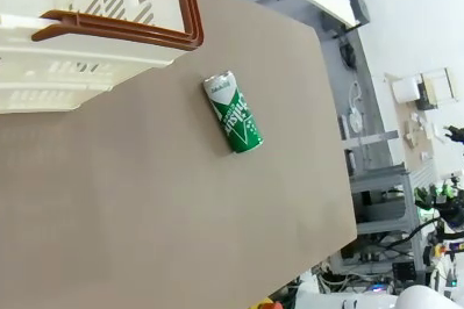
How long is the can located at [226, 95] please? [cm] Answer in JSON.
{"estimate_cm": 14.8}

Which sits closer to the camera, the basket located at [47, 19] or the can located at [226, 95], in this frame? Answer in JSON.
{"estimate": "basket"}

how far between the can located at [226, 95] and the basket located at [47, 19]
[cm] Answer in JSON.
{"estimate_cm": 49.4}

